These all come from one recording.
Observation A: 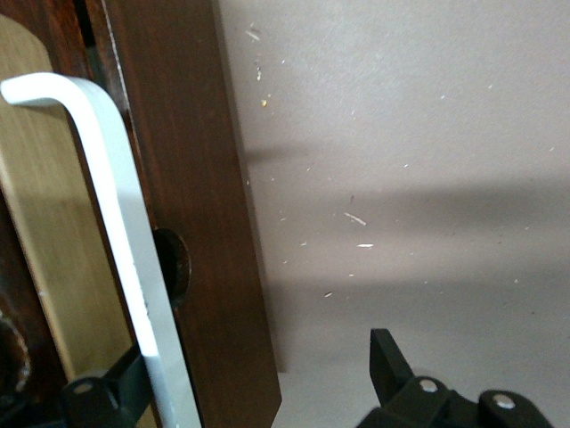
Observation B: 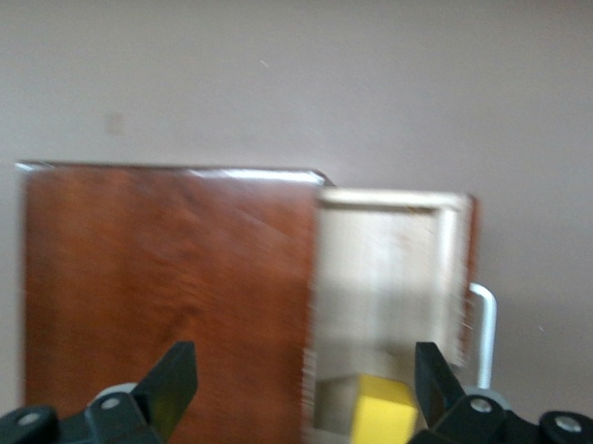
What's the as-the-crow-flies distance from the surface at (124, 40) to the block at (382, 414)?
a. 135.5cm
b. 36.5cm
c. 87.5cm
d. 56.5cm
d
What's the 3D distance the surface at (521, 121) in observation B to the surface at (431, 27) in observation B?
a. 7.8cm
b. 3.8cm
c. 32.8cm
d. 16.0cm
d
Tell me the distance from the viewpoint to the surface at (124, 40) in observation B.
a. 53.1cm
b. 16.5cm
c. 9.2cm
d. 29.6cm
a
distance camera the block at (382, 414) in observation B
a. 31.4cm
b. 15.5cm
a
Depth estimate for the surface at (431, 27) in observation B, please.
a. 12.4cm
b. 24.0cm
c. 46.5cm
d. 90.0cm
c
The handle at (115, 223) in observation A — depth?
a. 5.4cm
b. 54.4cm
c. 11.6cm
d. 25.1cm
c
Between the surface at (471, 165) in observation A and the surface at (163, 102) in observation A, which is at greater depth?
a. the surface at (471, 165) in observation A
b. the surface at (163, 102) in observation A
a
